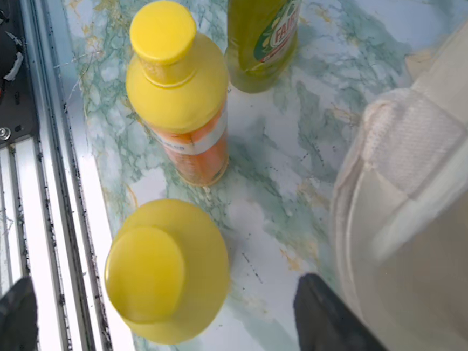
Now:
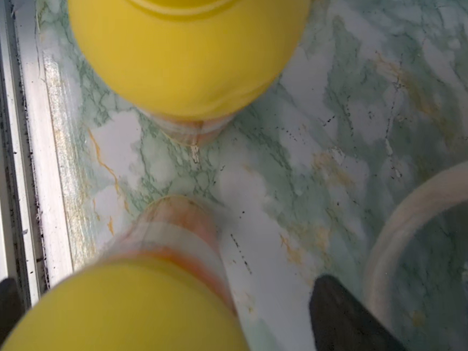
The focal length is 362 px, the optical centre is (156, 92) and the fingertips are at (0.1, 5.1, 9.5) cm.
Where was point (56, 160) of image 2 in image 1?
[105, 212]
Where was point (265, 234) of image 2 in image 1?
[268, 249]
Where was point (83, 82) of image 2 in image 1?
[121, 151]
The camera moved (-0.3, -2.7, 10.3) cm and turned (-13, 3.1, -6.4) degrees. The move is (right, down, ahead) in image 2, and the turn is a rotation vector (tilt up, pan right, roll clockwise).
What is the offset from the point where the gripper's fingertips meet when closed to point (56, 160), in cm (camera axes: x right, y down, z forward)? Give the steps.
Match in image 1: (105, 212)
Lens distortion: small, but non-square pixels can throw off triangulation
Estimated depth ≈ 26.7 cm
Right of the camera ≈ -7.4 cm
Down from the camera ≈ 4.7 cm
Offset = (right, down, depth) − fingertips = (-7.4, 4.7, 26.7) − (0.1, 5.1, 9.5) = (-7.5, -0.4, 17.2) cm
Would the fingertips close on that exact spot? no
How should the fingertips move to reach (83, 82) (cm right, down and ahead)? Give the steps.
Match in image 1: (121, 151)
Lens distortion: small, but non-square pixels can throw off triangulation
Estimated depth ≈ 27.5 cm
Right of the camera = (x − centre x) × depth / focal length = (83 − 156) × 27.5 / 362 = -5.5 cm
Down from the camera = (y − centre y) × depth / focal length = (82 − 92) × 27.5 / 362 = -0.8 cm
Offset = (right, down, depth) − fingertips = (-5.5, -0.8, 27.5) − (0.1, 5.1, 9.5) = (-5.6, -5.9, 18.0) cm
Would the fingertips close on that exact spot? no
